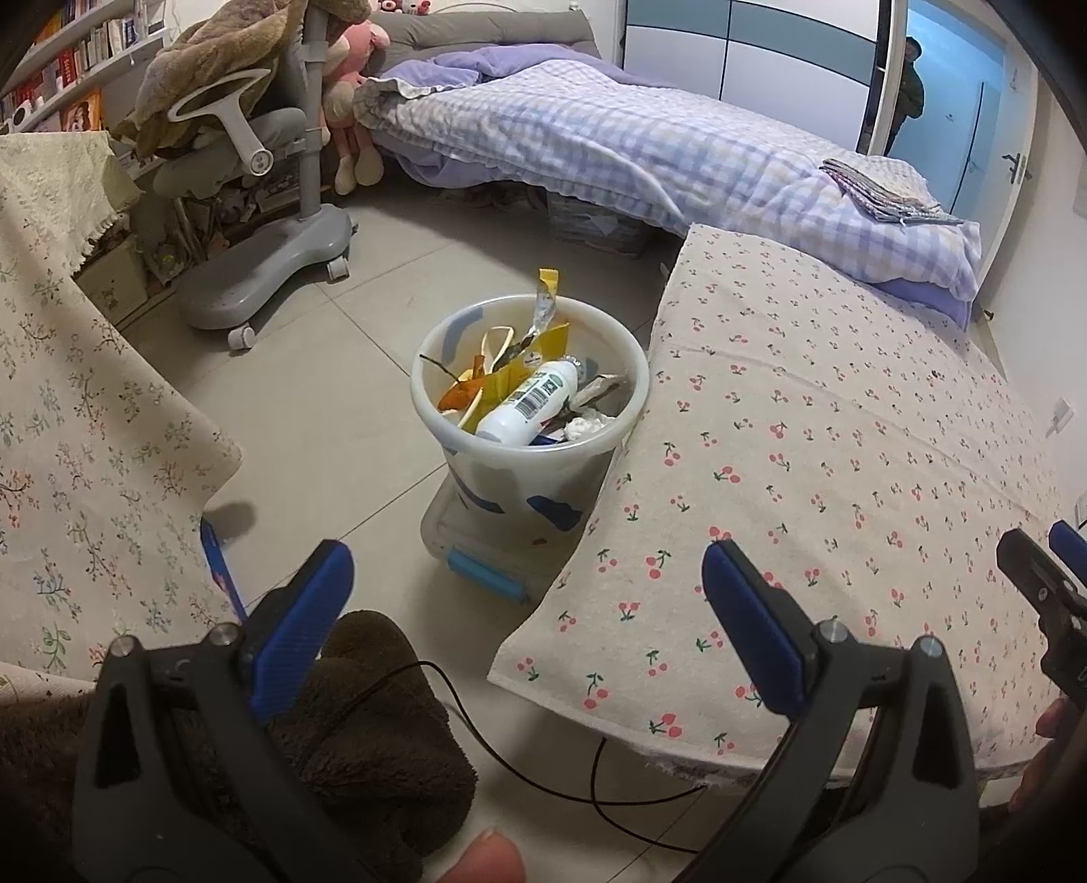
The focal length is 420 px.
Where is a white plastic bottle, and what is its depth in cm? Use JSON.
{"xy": [541, 397], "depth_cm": 30.8}
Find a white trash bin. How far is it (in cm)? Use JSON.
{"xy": [522, 498], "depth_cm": 32.4}
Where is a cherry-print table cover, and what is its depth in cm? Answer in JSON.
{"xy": [821, 421], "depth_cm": 27.2}
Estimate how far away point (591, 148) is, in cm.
66.9
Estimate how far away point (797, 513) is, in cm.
22.3
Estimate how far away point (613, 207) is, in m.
0.73
